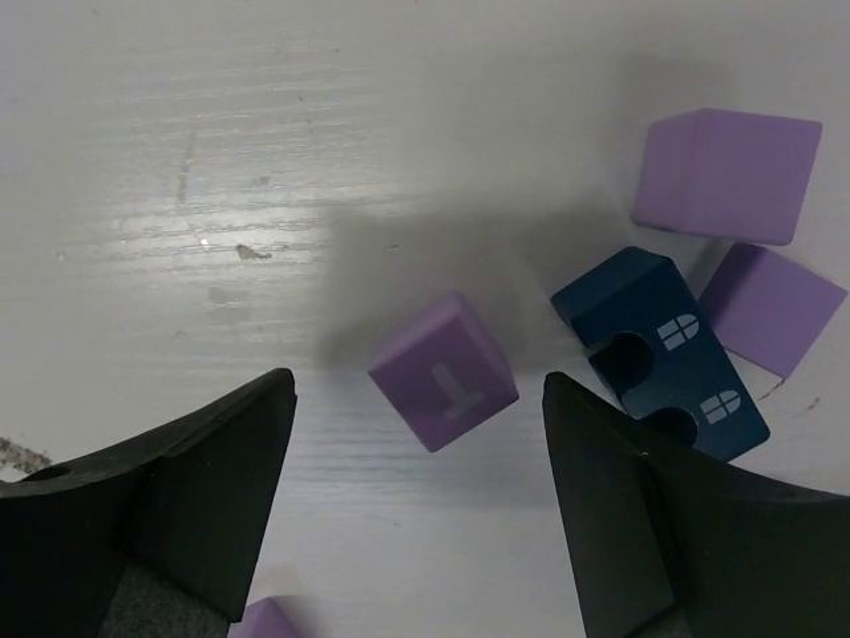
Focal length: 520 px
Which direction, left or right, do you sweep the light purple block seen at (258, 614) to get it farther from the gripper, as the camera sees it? Left.
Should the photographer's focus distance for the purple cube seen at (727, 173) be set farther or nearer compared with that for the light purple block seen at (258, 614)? Nearer.
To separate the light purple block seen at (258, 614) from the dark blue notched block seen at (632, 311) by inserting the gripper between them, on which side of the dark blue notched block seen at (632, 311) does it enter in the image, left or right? Left.
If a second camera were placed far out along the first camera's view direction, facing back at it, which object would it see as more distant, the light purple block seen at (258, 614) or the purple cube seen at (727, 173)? The purple cube.
